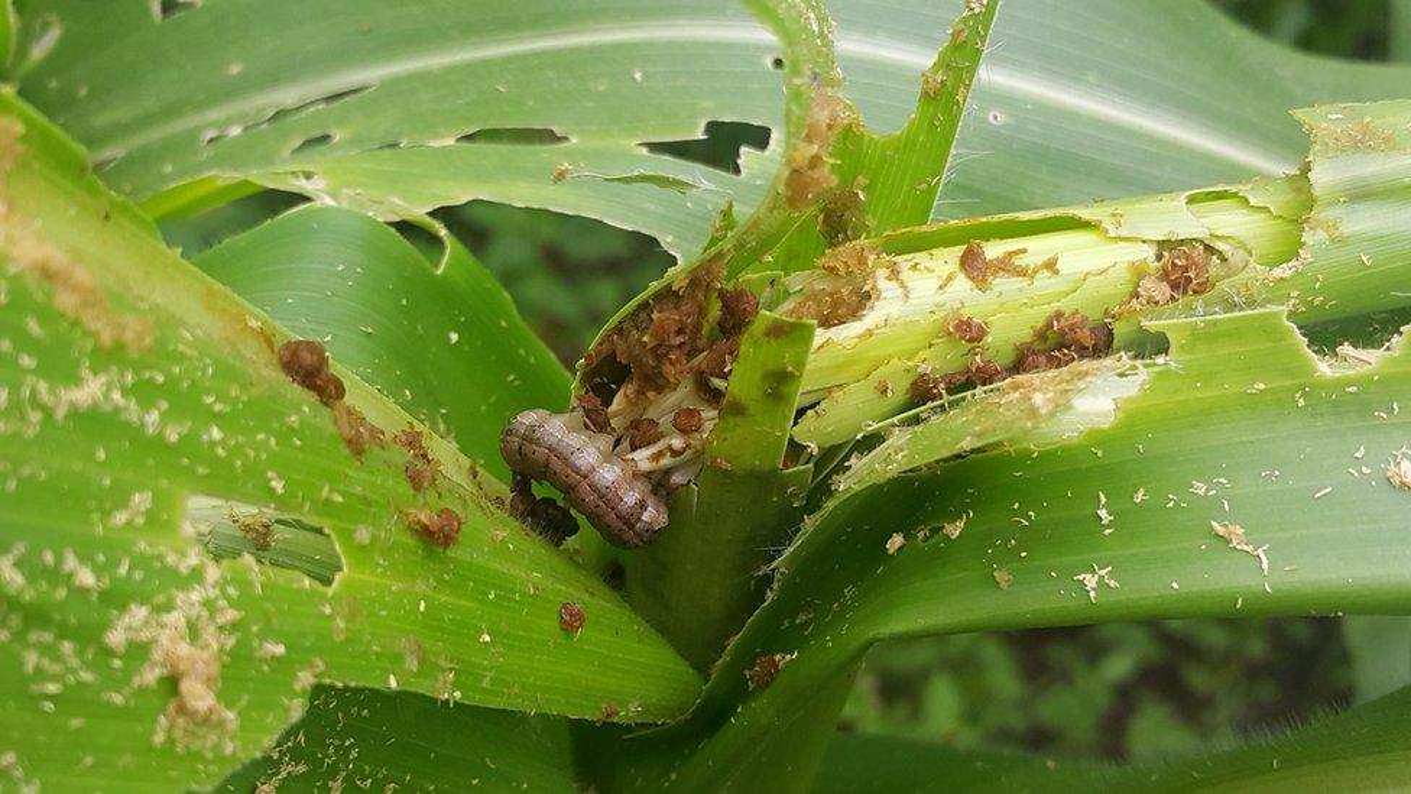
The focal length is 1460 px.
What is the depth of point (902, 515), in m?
0.229
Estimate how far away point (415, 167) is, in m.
0.296
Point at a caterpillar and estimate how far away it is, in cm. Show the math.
Pixel: (584, 476)
Edges: (509, 421), (658, 531)
Size in the image = √((658 − 509)² + (531 − 421)²) = 185 px
Physical size ≈ 2.8 cm
Distance = focal length × physical size / size in the image = 1460 × 2.8 / 185 = 22.1 cm
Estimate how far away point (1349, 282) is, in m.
0.230
